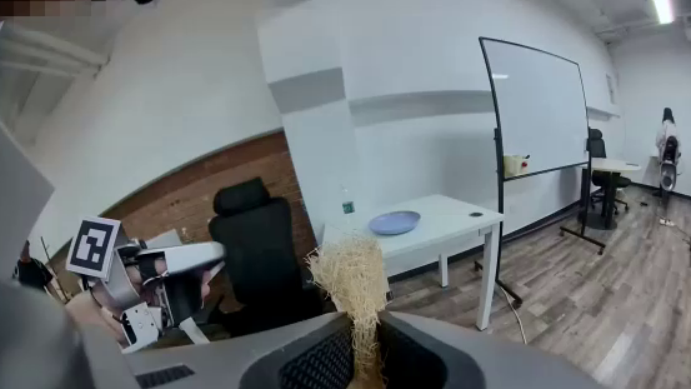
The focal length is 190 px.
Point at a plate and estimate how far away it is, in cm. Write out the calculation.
Pixel: (392, 223)
Opposite edges: (367, 226), (418, 220)
Apparent span = sqrt((418 - 367)**2 + (226 - 220)**2) = 51 px
True span ~ 23.9 cm
Depth = focal length * true span / apparent span = 190 * 23.9 / 51 = 89.0 cm
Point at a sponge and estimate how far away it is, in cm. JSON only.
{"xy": [352, 270], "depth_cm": 9.5}
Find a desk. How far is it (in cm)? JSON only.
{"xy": [462, 225], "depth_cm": 70.6}
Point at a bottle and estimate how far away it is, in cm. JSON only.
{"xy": [347, 202], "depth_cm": 100.8}
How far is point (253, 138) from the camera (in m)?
1.07
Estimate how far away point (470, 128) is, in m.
1.43
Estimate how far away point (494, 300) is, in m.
1.10
